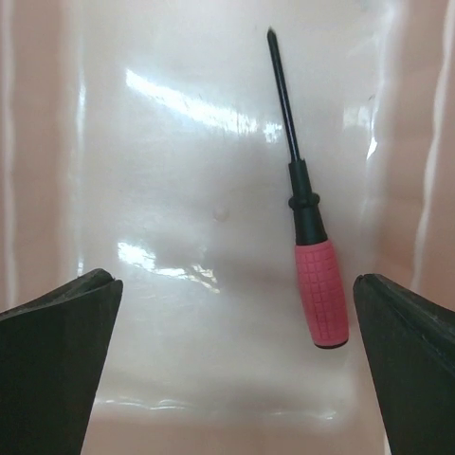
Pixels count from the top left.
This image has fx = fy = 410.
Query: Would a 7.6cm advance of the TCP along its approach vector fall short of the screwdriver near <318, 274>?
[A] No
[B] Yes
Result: A
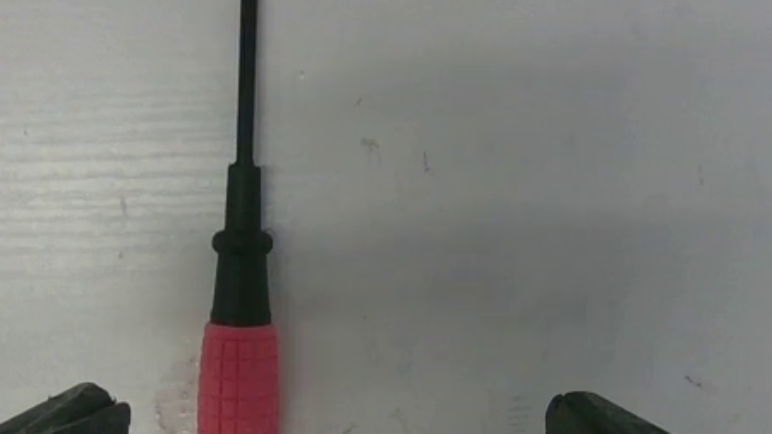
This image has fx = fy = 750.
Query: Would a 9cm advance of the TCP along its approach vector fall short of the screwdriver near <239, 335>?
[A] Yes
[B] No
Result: B
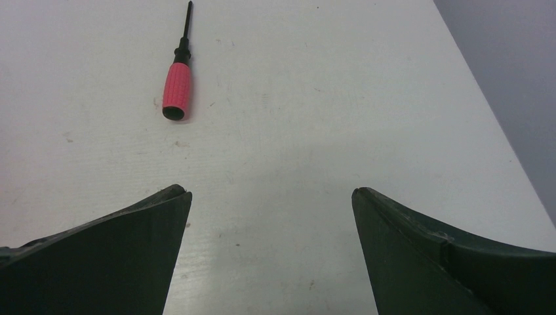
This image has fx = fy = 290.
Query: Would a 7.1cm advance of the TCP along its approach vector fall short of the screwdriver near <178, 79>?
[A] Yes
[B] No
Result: A
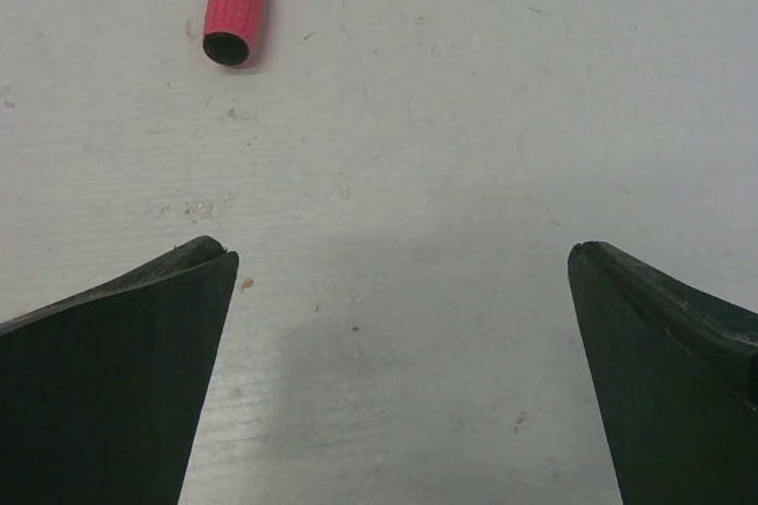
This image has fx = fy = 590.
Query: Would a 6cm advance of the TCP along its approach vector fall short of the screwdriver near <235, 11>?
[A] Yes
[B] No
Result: A
